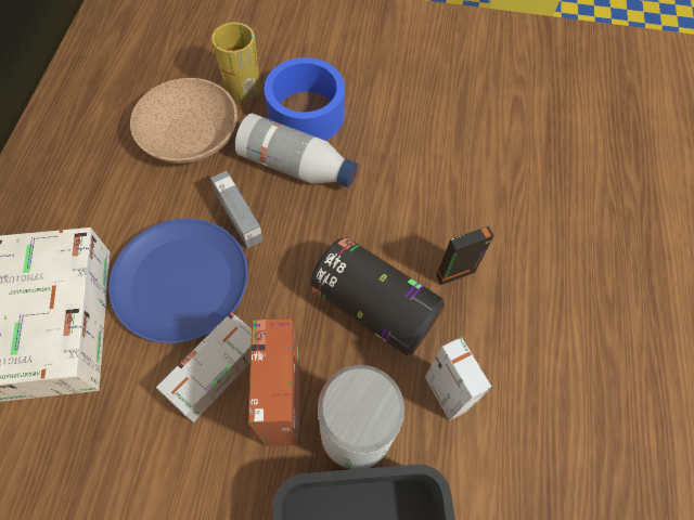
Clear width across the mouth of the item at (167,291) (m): 0.138
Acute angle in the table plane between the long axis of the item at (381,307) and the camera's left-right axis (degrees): 36
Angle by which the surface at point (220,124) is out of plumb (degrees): 58
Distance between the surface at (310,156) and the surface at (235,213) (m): 0.103
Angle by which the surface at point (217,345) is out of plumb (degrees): 90
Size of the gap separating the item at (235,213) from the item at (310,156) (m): 0.034
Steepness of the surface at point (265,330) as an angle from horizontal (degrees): 0
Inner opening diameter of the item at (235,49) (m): 0.043
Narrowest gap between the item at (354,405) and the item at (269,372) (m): 0.020
